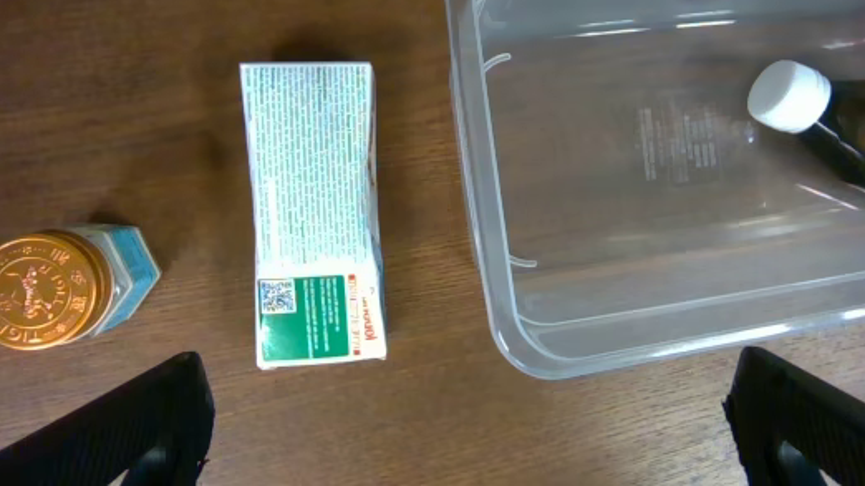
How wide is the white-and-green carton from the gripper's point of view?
Approximately 4.7 centimeters
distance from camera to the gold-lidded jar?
Approximately 17.5 centimeters
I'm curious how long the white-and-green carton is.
Approximately 11.8 centimeters
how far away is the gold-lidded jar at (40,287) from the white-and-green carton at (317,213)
Approximately 9.2 centimeters
